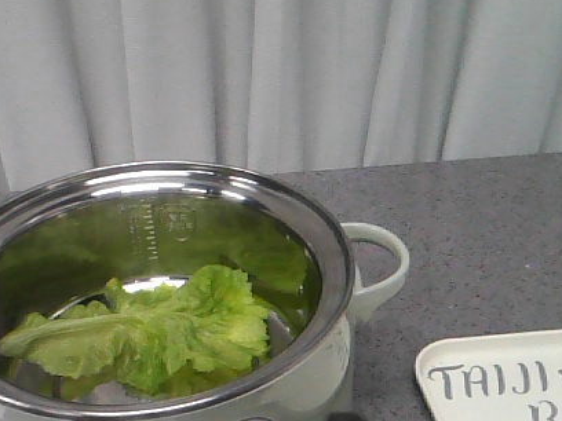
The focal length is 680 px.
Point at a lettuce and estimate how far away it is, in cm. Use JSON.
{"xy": [170, 341], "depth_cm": 40.4}
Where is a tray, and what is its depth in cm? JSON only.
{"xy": [543, 414], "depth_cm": 44.0}
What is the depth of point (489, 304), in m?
0.537
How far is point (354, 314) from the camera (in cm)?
36.1
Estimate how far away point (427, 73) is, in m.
0.685
